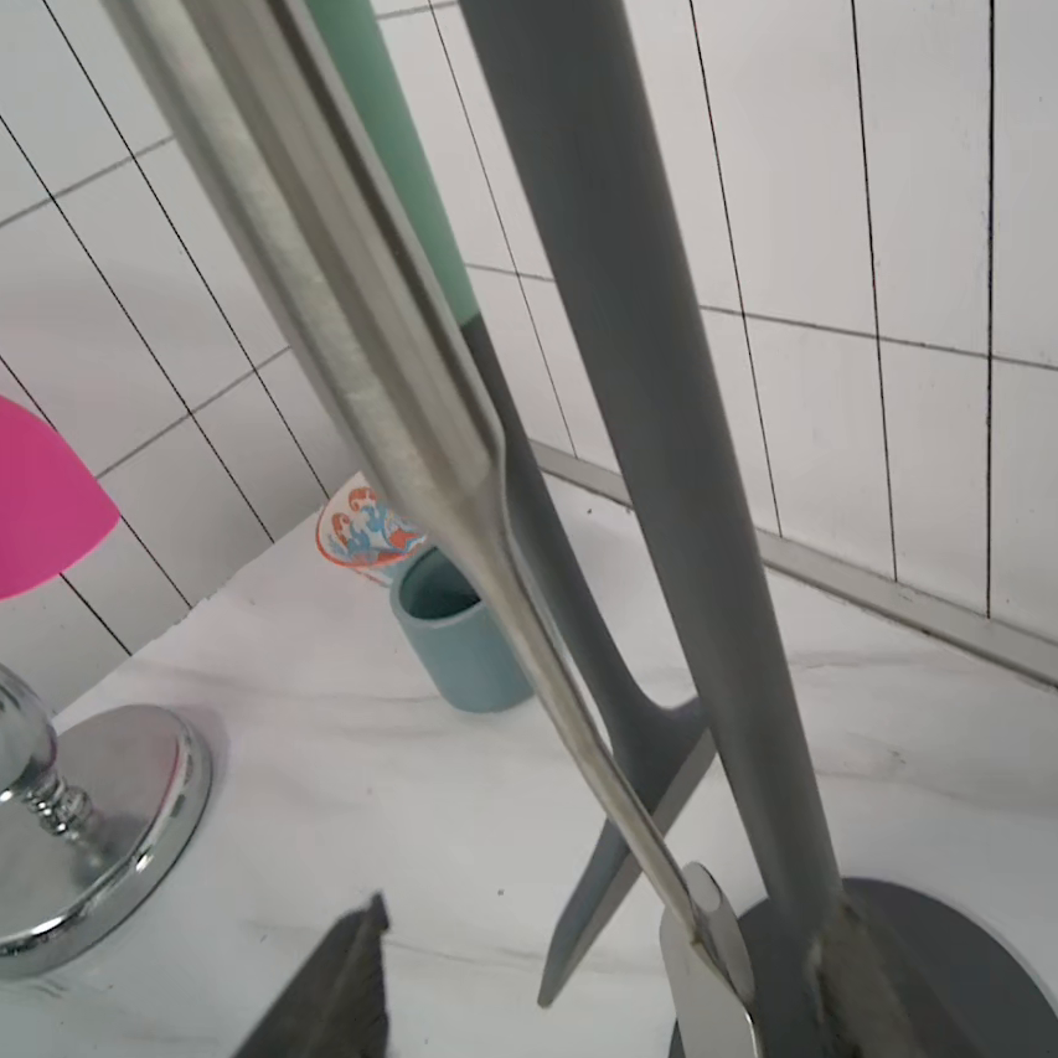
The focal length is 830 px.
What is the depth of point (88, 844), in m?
0.453
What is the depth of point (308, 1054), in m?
0.071
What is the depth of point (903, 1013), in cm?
7.4
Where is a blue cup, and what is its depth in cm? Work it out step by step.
Position in the image: (454, 636)
Endpoints: (409, 561), (500, 710)
Apparent size = sqrt((500 - 409)^2 + (710 - 561)^2) = 175 px
True size: about 9.2 cm
Depth = focal length * true size / apparent size = 830 * 9.2 / 175 = 43.6 cm
